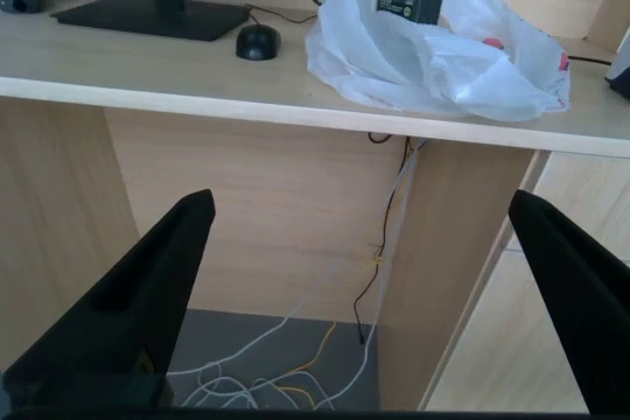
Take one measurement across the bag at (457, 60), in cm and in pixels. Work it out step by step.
Real span ≈ 29.8 cm
Opposite edges: (307, 60), (568, 60)
Span in pixels = 568 − 307 = 261 px
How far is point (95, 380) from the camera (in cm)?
6.3
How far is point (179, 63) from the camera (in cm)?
41.5
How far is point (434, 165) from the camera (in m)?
0.699
